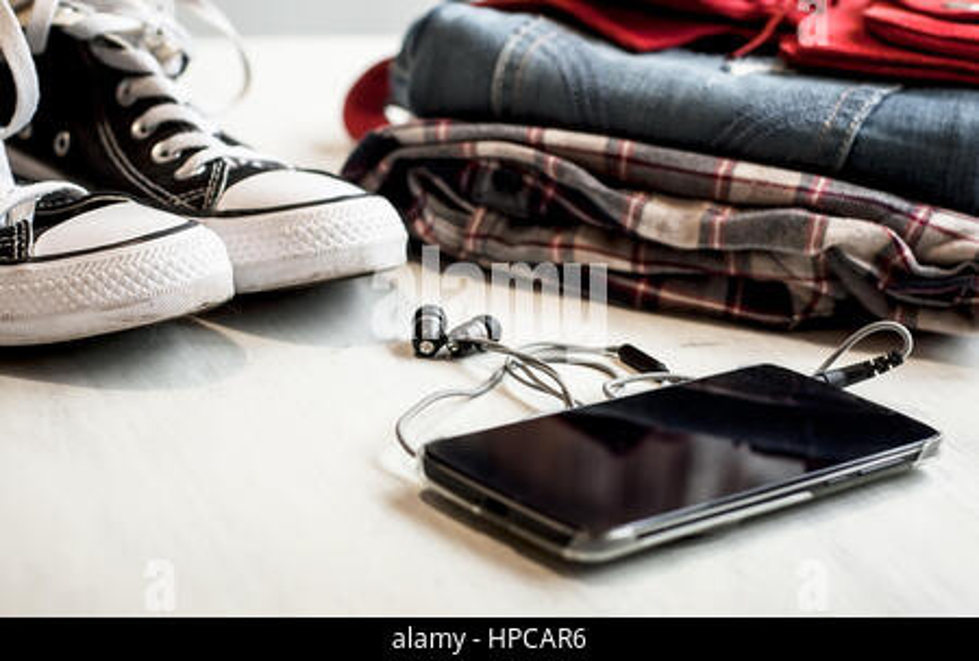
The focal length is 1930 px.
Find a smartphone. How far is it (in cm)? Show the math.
Location: (673, 462)
Edges: (429, 488), (930, 427)
Span in the image = √((930 − 429)² + (488 − 427)²) = 505 px
Real span ≈ 14.3 cm
Distance = focal length × real span ÷ span in the image = 1930 × 14.3 ÷ 505 = 54.7 cm
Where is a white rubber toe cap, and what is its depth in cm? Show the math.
Location: (105, 229)
Edges: (35, 244), (183, 218)
Span in the image = √((183 − 35)² + (244 − 218)²) = 150 px
Real span ≈ 5.0 cm
Distance = focal length × real span ÷ span in the image = 1930 × 5.0 ÷ 150 = 64.3 cm
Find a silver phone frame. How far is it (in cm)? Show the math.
Location: (675, 518)
Edges: (423, 488), (936, 453)
Span in the image = √((936 − 423)² + (488 − 453)²) = 514 px
Real span ≈ 14.2 cm
Distance = focal length × real span ÷ span in the image = 1930 × 14.2 ÷ 514 = 53.3 cm
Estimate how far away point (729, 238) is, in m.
0.689
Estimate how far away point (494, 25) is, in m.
0.764
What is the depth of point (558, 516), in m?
0.520
